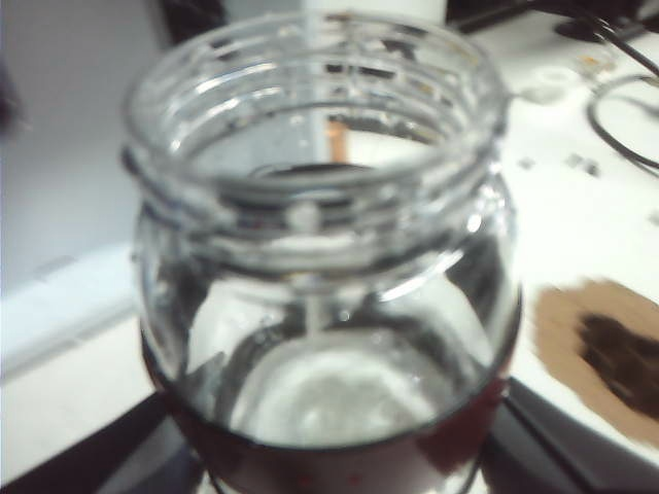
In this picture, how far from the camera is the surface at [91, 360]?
Approximately 28.0 cm.
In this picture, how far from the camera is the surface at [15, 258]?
Approximately 26.0 cm.
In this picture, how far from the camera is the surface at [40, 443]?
Approximately 24.6 cm.
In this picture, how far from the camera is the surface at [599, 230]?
Approximately 32.8 cm.
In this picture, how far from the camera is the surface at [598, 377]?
Approximately 24.5 cm.
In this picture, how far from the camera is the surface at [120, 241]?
Approximately 29.7 cm.
